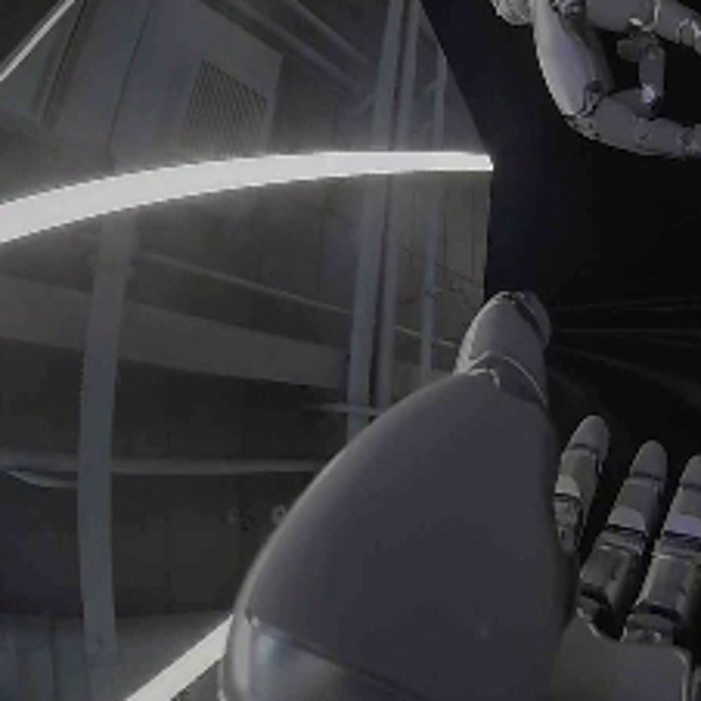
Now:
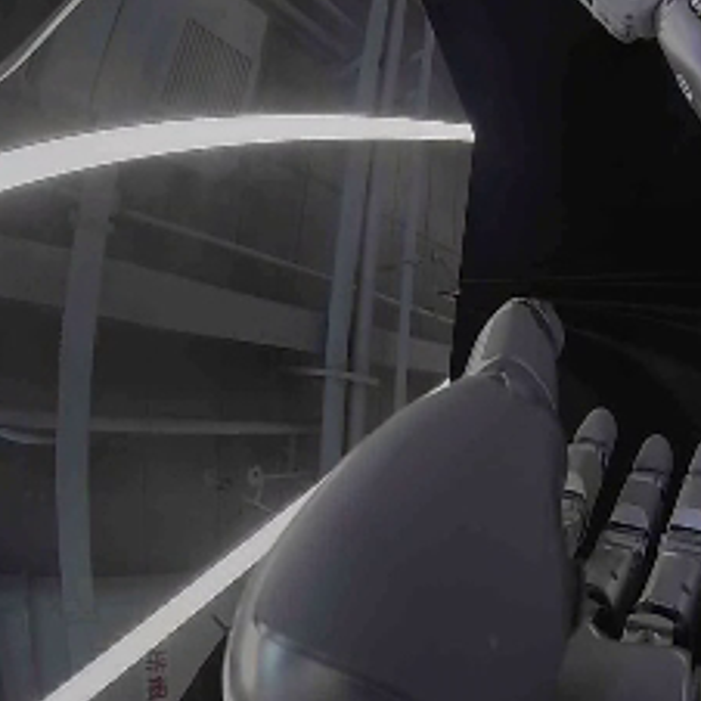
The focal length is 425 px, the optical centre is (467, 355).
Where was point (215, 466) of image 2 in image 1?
[239, 506]
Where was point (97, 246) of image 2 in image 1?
[117, 289]
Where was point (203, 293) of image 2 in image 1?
[223, 333]
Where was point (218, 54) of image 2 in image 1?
[233, 94]
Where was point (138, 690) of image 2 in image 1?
out of view
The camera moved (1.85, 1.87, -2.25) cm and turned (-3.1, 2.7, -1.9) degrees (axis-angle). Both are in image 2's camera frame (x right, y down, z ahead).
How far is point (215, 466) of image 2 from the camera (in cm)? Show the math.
Match in image 1: (239, 506)
Lens distortion: too large to triangulate
Estimated depth: about 220.6 cm
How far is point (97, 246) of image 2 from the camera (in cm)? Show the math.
Match in image 1: (117, 289)
Lens distortion: too large to triangulate
Estimated depth: about 141.1 cm
